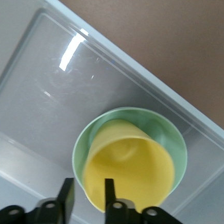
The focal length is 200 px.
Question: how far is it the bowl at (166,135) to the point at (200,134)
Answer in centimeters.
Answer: I'd say 4.6 cm.

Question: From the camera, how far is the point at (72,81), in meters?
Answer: 0.225 m.

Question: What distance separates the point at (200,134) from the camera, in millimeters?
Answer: About 247 mm.

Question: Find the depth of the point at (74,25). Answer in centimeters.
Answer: It's roughly 20.7 cm from the lens.

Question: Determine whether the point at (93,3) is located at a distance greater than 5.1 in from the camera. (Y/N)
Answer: Y

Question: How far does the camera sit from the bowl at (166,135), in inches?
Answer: The bowl at (166,135) sits about 9.2 in away.

